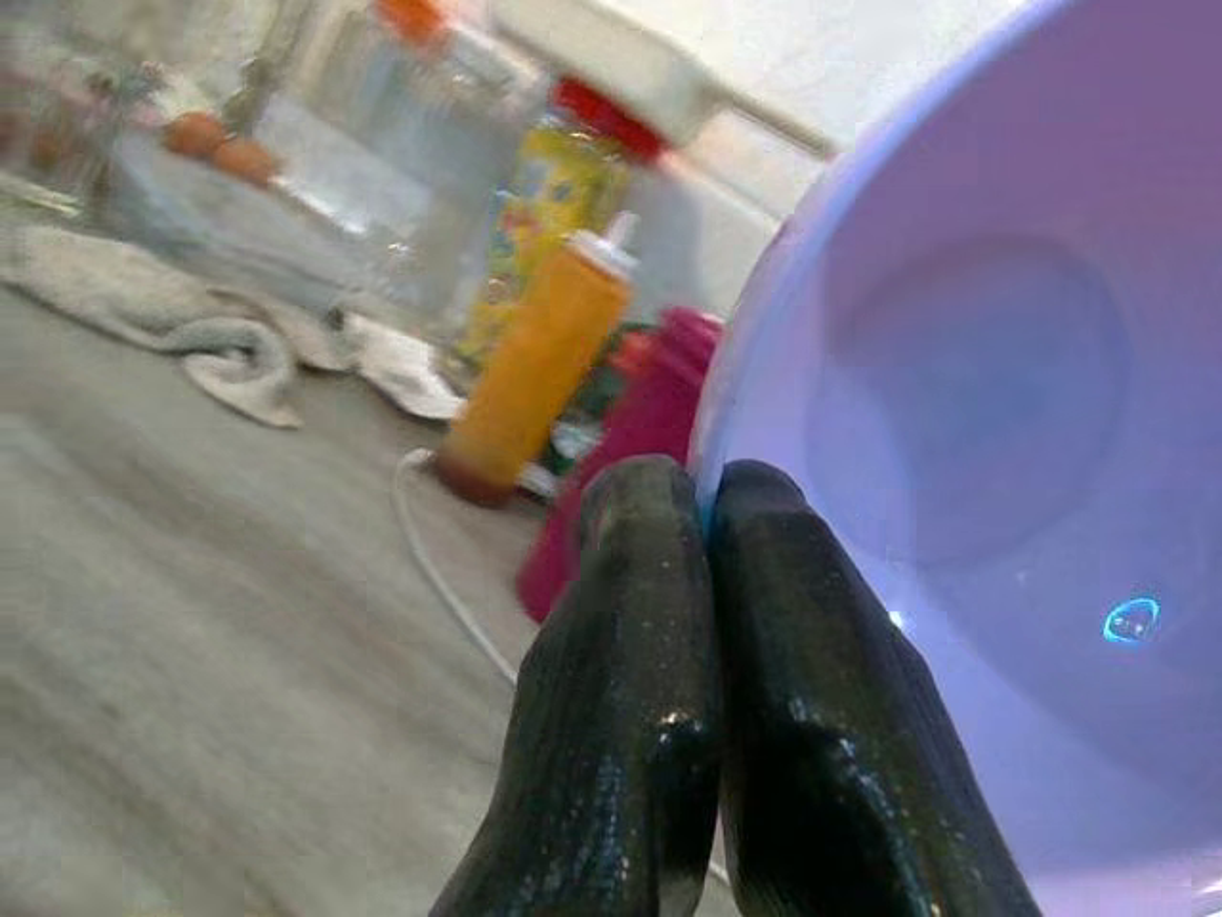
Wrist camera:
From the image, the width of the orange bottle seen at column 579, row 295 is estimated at 1.9 inches.
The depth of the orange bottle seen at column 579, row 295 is 16.1 inches.
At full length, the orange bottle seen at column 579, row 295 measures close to 7.1 inches.
